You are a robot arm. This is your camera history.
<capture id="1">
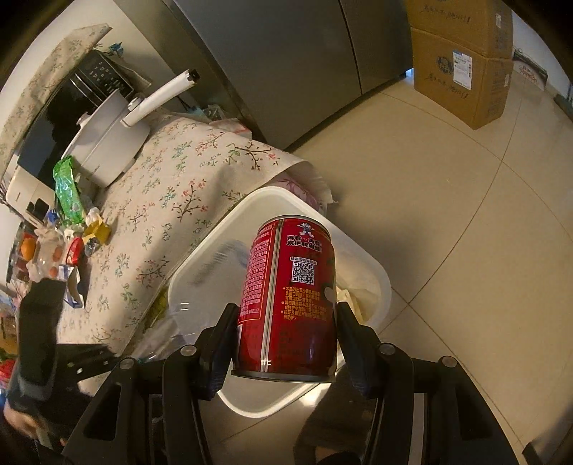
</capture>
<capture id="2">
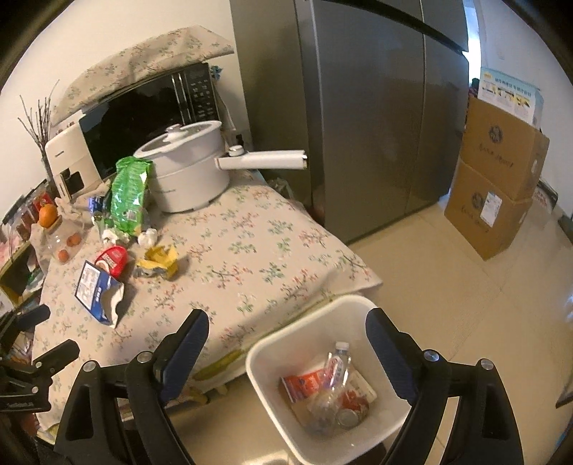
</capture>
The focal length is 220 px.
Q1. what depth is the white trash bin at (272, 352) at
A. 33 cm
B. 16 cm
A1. A. 33 cm

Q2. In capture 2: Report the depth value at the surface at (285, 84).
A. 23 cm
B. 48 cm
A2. B. 48 cm

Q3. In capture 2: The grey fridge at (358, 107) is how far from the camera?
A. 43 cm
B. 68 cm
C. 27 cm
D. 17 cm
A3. A. 43 cm

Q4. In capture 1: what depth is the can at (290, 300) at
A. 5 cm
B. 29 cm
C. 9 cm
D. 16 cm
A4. C. 9 cm

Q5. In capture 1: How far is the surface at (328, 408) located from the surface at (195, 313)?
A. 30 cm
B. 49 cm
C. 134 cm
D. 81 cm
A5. A. 30 cm

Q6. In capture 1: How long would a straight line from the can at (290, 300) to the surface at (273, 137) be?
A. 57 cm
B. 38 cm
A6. A. 57 cm

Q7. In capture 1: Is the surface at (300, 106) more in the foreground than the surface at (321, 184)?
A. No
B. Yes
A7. A. No

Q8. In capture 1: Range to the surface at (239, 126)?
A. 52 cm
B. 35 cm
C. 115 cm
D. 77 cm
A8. A. 52 cm

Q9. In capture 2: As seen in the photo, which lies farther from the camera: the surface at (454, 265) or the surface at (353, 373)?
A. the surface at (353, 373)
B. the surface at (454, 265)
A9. B. the surface at (454, 265)

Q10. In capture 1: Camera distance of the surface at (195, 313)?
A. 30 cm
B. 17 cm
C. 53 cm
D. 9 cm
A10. A. 30 cm

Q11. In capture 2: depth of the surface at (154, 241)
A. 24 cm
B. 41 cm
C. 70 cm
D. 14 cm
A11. B. 41 cm

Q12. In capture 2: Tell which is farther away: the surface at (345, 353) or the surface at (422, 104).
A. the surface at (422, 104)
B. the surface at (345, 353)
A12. A. the surface at (422, 104)

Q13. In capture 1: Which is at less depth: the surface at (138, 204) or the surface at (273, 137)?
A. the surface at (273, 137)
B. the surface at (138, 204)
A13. B. the surface at (138, 204)

